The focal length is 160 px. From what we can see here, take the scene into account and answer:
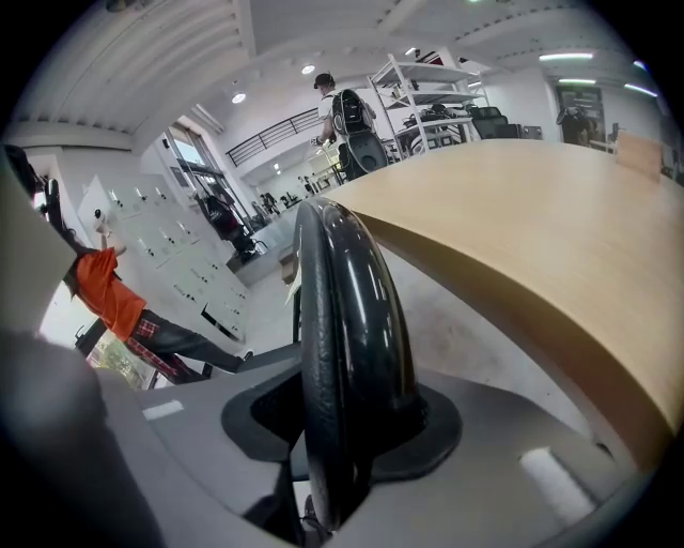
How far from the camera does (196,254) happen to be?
1.25m

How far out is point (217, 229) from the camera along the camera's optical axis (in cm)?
190.8

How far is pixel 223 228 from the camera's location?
194.2 cm

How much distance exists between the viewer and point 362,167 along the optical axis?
49.09 inches

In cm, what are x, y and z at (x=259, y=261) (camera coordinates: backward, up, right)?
(-215.7, 22.8, -117.8)

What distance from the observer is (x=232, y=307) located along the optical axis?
4.760 feet

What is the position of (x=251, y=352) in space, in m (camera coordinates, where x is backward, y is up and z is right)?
(-1.209, -0.642, -0.770)

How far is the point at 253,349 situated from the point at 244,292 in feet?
2.75

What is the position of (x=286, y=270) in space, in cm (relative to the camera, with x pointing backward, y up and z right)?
(-189.3, 8.9, -66.1)

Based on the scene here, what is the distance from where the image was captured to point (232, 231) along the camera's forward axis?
2.05 meters

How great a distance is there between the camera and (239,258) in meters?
2.35

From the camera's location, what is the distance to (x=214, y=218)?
177.4 cm

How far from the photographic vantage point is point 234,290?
5.340ft
